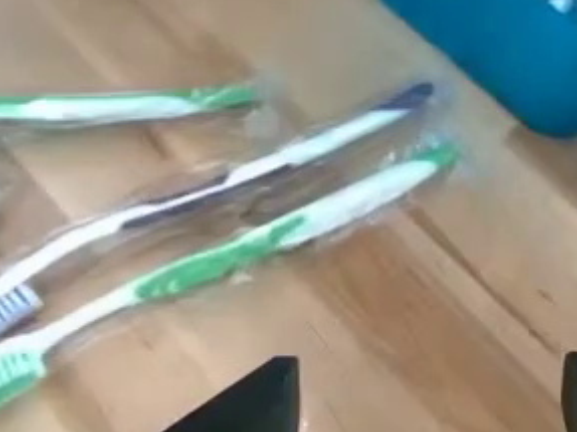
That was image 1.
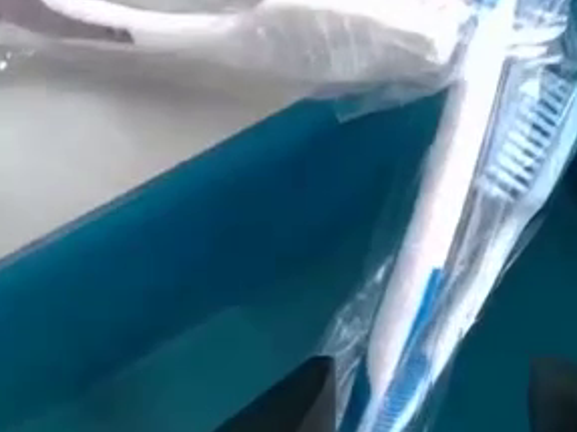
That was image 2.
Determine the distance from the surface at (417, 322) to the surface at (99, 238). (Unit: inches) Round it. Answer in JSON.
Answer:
{"answer_in": 2}
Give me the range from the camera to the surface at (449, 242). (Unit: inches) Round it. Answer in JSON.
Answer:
{"answer_in": 4}
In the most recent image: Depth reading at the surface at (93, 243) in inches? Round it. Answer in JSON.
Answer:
{"answer_in": 4}
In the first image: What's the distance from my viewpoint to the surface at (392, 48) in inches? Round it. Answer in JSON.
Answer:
{"answer_in": 10}
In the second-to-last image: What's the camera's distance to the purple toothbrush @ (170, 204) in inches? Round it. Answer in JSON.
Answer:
{"answer_in": 9}
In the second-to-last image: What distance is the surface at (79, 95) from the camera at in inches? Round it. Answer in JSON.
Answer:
{"answer_in": 10}
